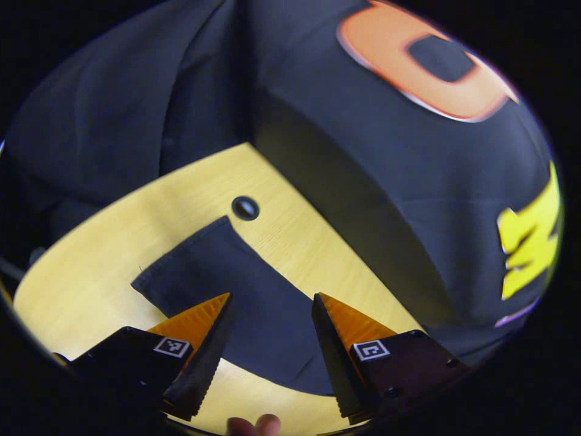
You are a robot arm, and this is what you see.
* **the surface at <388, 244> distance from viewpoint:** 35.7 cm
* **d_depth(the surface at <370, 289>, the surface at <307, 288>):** 9.6 cm
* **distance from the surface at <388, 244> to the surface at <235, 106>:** 49.0 cm
